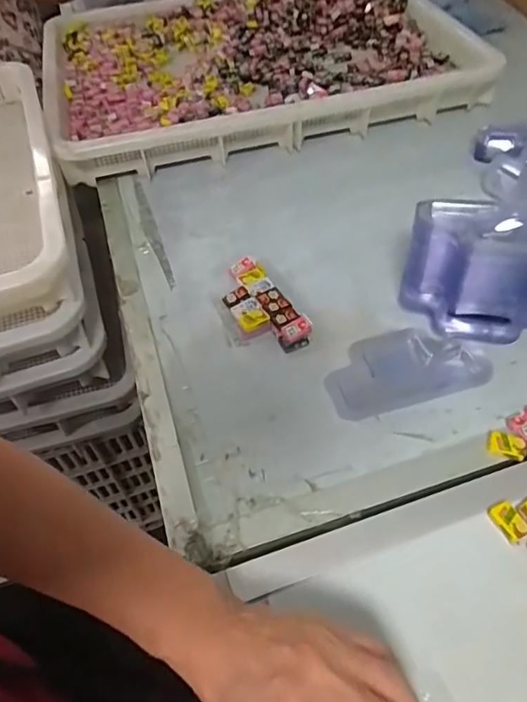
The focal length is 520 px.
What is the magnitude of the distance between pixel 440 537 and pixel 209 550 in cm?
16.7

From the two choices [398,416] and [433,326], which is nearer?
[398,416]

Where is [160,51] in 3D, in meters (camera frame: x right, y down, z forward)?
(-0.174, -0.507, 0.880)

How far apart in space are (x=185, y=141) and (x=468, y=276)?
41.8 cm

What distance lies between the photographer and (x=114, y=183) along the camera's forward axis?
2.311 ft

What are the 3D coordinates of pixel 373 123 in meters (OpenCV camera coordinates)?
(0.154, -0.320, 0.731)

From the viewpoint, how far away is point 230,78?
31.91 inches

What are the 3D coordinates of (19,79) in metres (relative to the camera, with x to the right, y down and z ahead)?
(-0.343, -0.382, 0.731)

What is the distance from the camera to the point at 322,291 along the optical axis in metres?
0.538

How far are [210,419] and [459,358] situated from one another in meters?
0.231

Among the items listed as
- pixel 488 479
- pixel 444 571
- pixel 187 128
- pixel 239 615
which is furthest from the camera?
pixel 187 128

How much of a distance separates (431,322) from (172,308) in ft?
0.853

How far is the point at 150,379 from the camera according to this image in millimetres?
487

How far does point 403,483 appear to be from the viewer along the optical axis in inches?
15.91

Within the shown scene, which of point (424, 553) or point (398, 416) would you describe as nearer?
point (424, 553)

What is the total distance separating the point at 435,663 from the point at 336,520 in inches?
4.23

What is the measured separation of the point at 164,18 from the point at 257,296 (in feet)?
2.233

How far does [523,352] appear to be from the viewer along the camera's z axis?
481 mm

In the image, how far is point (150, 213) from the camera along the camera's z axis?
659 millimetres

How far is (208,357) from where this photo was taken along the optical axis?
1.622 feet

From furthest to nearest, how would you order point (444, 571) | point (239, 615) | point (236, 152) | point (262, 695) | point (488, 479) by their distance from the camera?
point (236, 152) > point (488, 479) > point (444, 571) > point (239, 615) > point (262, 695)

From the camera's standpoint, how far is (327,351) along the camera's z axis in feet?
1.578

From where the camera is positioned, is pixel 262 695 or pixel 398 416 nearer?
pixel 262 695
